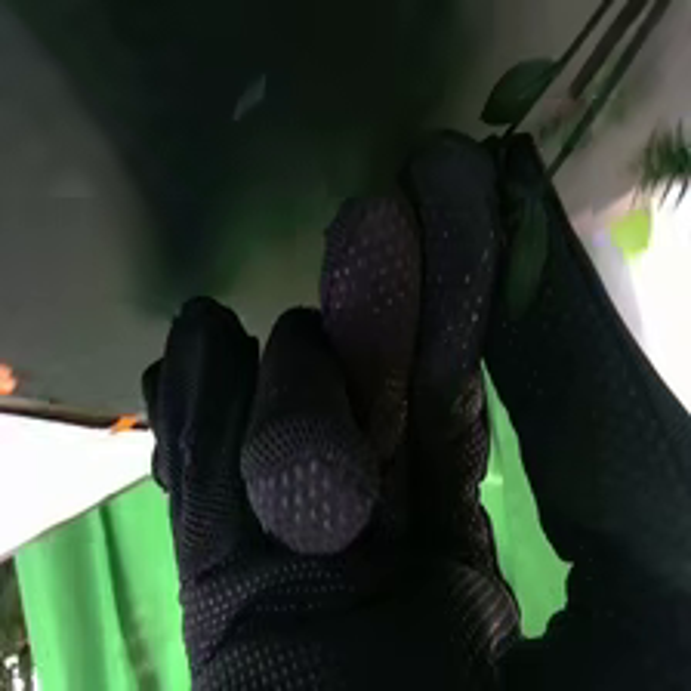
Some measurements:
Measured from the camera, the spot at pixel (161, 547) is 117.7 cm away.
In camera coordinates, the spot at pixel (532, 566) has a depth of 124.5 cm.
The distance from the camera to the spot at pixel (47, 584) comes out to 110.6 cm.
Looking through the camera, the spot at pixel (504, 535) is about 124.8 cm away.
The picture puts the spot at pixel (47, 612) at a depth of 109.9 cm.
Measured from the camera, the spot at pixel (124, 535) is 117.1 cm away.
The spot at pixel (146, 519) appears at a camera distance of 118.0 cm.
